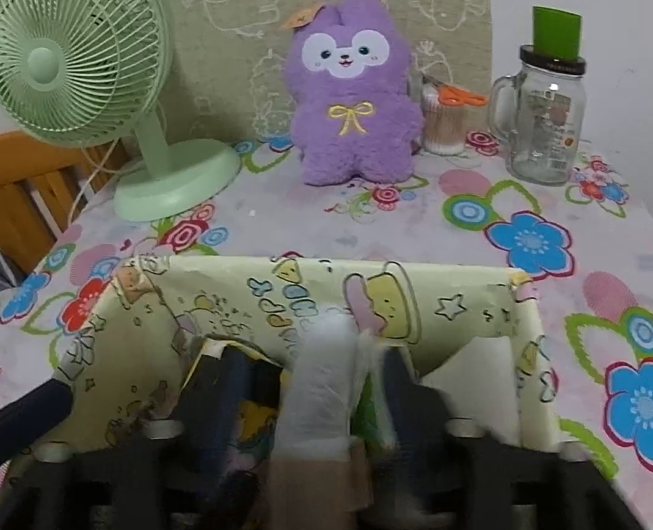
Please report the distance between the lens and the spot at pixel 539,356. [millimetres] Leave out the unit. 114
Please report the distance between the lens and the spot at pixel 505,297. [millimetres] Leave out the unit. 146
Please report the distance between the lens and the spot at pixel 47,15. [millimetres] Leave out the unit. 190
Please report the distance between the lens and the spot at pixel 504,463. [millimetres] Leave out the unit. 65
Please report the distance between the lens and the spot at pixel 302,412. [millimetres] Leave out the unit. 127
